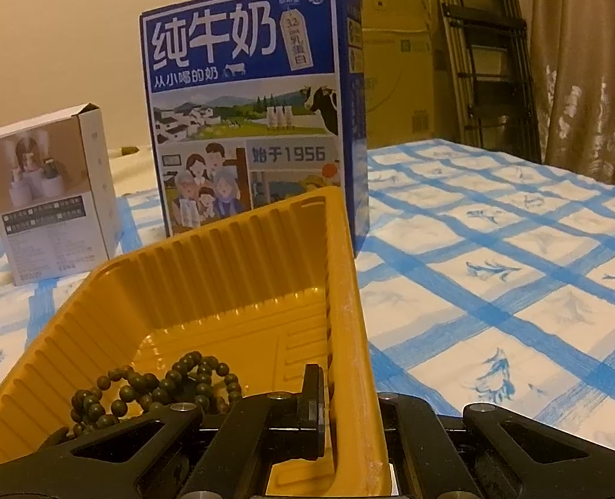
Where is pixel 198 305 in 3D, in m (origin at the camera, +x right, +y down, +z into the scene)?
(-0.075, 0.038, 0.293)

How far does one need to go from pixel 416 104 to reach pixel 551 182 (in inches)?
16.21

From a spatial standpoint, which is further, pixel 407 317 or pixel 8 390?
pixel 407 317

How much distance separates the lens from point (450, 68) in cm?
135.9

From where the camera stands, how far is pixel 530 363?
0.861 ft

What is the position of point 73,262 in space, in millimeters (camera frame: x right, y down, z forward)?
(-274, 12, 463)

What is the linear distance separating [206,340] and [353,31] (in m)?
0.308

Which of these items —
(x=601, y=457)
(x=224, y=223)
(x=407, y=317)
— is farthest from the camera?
(x=407, y=317)

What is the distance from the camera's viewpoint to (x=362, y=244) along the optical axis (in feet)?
1.557

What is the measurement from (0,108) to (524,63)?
1.879 metres

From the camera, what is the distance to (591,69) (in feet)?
4.214

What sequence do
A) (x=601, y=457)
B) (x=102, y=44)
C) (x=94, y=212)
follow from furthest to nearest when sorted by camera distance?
(x=102, y=44) → (x=94, y=212) → (x=601, y=457)

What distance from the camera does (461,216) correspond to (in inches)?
20.92

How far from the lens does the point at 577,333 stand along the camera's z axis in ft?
0.937

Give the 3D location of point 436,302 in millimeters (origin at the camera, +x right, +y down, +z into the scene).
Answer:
(106, 43, 350)

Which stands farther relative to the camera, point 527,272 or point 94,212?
point 94,212

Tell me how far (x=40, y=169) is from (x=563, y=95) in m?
1.713

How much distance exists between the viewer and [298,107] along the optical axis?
402 mm

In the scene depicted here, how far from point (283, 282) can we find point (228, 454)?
0.719 ft

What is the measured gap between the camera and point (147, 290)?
0.289 meters

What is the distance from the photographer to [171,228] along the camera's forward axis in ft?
1.637

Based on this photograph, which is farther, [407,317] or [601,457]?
[407,317]

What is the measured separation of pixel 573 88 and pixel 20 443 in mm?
1819
